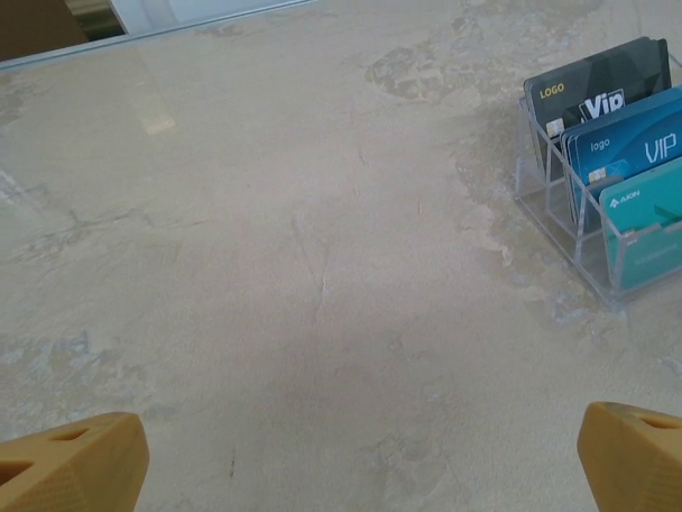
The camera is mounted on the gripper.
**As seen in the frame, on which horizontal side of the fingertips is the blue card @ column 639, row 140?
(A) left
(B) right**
B

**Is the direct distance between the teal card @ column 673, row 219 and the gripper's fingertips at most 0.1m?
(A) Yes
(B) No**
B

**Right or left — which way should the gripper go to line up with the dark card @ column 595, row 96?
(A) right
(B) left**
A

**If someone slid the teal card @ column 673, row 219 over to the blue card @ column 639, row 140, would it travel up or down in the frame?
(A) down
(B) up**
B

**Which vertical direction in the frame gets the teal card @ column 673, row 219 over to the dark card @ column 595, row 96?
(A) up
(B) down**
A

